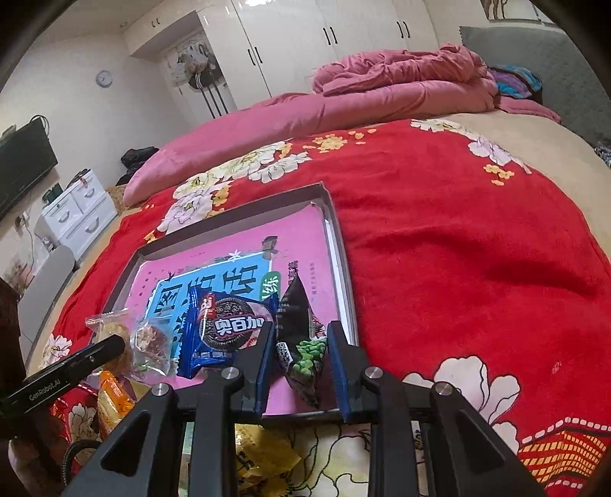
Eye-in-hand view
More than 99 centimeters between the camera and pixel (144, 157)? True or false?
True
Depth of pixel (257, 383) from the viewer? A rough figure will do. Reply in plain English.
Pixel (257, 383) lies at roughly 8 centimeters from the camera.
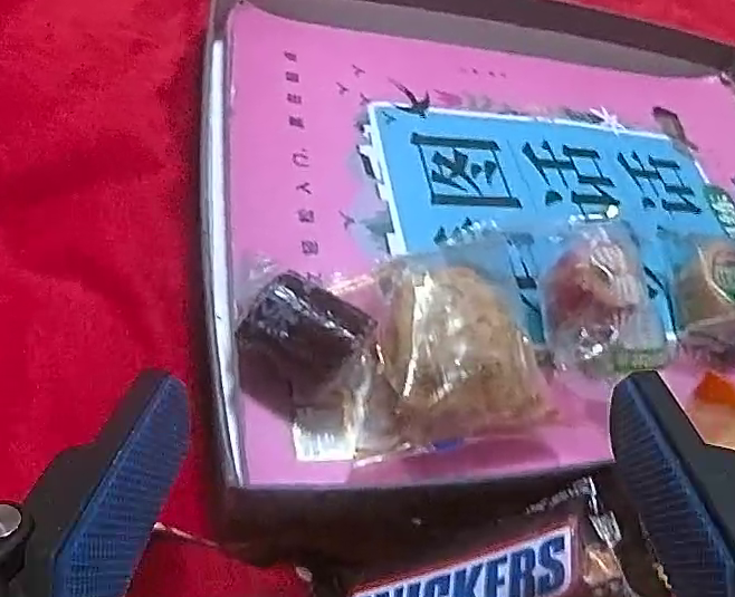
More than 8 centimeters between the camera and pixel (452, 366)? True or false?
True
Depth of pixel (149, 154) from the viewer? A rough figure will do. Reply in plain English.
Pixel (149, 154) lies at roughly 22 centimeters from the camera.
